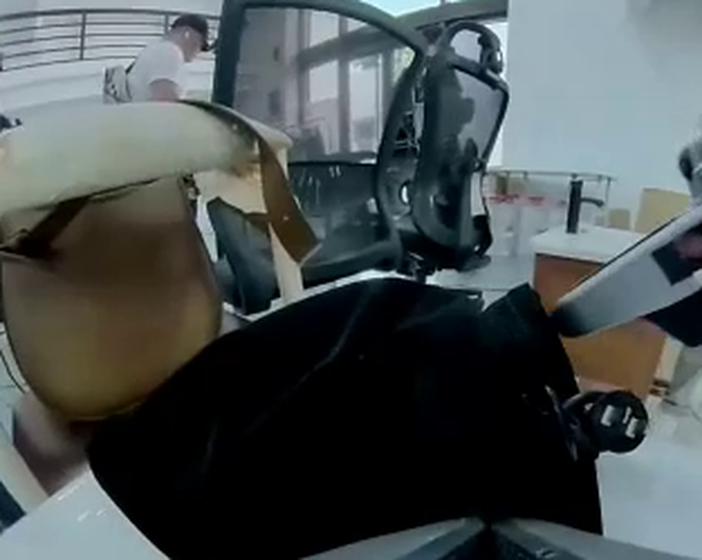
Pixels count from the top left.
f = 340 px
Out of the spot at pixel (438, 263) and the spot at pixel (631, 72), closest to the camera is the spot at pixel (438, 263).
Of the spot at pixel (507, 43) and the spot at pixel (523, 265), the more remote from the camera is the spot at pixel (507, 43).
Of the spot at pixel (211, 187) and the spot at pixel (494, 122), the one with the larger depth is the spot at pixel (494, 122).
